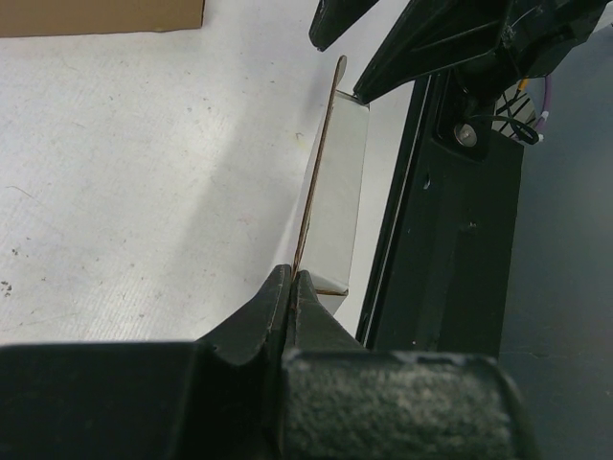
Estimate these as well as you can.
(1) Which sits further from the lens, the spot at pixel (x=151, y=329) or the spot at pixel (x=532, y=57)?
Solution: The spot at pixel (x=532, y=57).
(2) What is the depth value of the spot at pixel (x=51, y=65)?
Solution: About 31.0 cm.
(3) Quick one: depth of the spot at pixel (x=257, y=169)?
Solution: About 34.2 cm.
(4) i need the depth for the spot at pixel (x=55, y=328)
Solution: About 26.4 cm.
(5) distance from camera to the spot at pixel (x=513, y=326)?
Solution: About 38.5 cm.
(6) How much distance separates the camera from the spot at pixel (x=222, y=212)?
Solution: About 32.2 cm.
